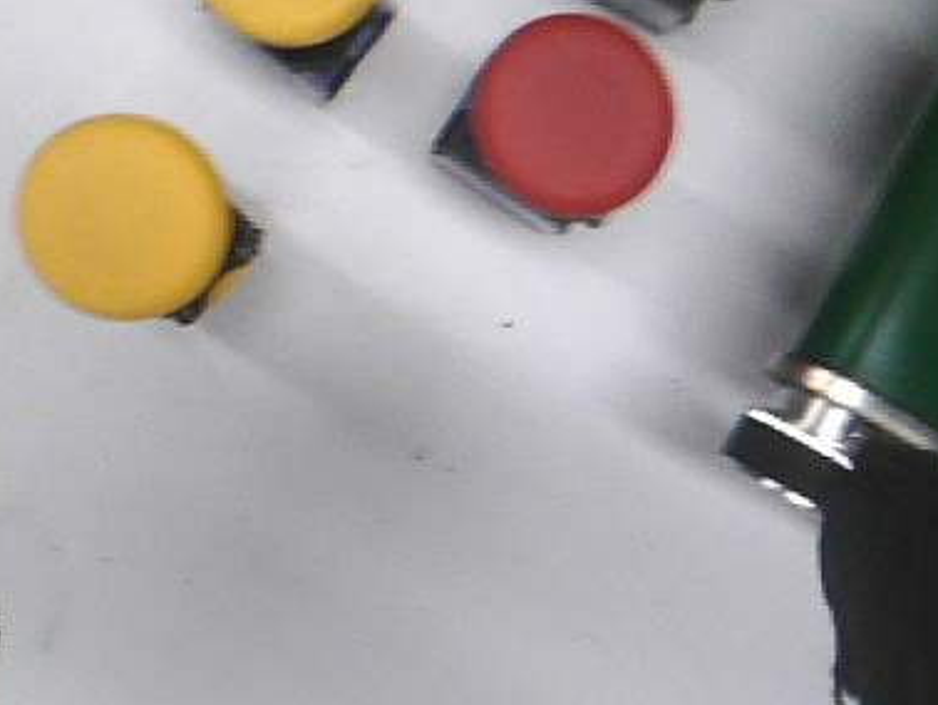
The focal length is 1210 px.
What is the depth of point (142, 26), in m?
0.295
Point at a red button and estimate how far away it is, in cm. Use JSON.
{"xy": [574, 112], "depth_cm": 22.6}
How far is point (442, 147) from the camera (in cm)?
27.5
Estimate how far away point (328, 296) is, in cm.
29.6
